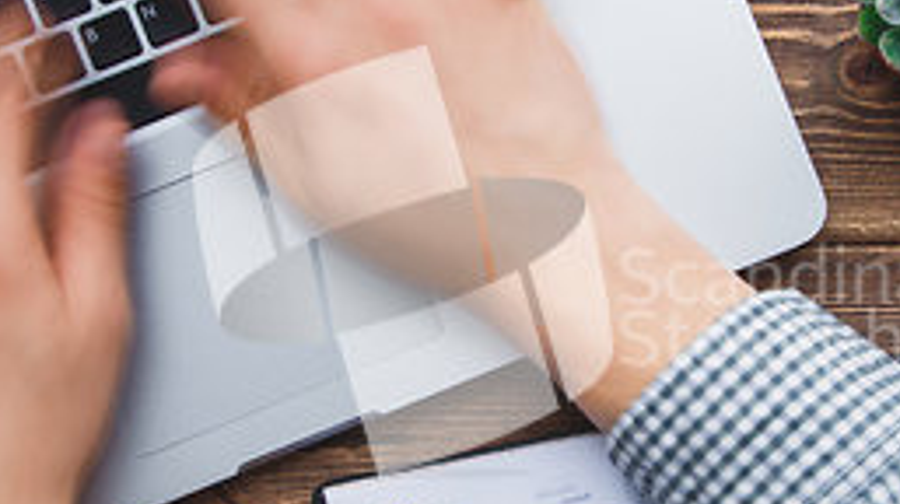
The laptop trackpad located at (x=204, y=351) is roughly 0.09 meters across.
